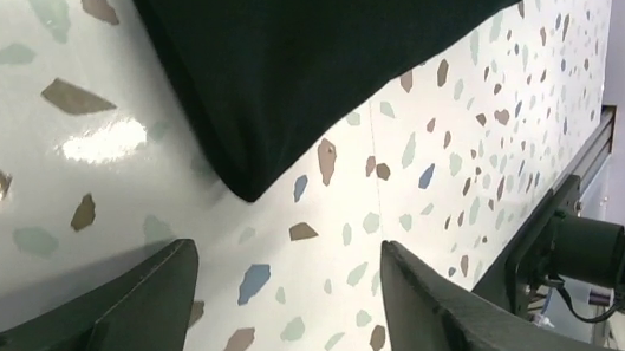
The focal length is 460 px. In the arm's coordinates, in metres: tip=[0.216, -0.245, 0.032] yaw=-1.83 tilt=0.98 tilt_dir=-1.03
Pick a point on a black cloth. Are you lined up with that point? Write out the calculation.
Black cloth: at (285, 0)
Going straight down, the gripper lands at: (232, 229)
Gap right in the picture ≈ 0.020 m
Gap up in the picture ≈ 0.081 m
Picture right, in the arm's axes = (cos(yaw), sin(yaw)) = (cos(-1.83), sin(-1.83)) = (-0.256, -0.967)
Picture up, in the arm's axes = (-sin(yaw), cos(yaw)) = (0.967, -0.256)
Move = gap right · picture right + gap up · picture up = 0.020 · (-0.256, -0.967) + 0.081 · (0.967, -0.256) = (0.073, -0.040) m
Target = tip + move = (0.216, -0.245) + (0.073, -0.040) = (0.289, -0.285) m
Length of the move = √(0.073² + (-0.040)²) = 0.083 m
Lined up (within 0.02 m)? 0.083 ≥ 0.02, so no
